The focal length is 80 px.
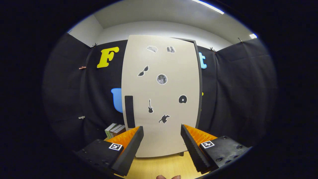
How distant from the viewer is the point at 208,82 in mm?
1056

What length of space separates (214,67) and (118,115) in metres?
1.576

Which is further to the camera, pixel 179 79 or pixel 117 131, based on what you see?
pixel 117 131

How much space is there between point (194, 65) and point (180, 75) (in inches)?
4.54

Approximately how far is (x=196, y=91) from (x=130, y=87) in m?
0.302

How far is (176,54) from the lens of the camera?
0.352 m

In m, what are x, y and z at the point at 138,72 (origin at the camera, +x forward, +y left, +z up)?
(0.311, 0.091, 0.094)

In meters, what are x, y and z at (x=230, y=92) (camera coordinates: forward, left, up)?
(0.813, -0.953, 0.014)

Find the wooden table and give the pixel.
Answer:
(159, 166)

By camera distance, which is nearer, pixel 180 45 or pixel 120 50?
pixel 180 45

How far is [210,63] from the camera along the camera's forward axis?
3.417 ft

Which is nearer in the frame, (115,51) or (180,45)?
(180,45)

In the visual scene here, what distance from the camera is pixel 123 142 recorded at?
85mm

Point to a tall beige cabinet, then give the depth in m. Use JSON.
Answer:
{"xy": [161, 94], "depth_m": 0.337}

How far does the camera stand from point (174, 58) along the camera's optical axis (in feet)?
1.145

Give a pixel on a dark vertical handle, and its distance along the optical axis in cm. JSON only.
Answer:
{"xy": [129, 111], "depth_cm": 30.3}

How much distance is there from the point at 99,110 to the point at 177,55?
1013mm

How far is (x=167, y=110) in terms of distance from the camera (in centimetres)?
34.4

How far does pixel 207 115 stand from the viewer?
1.090 metres

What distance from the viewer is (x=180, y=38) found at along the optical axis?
0.376 m
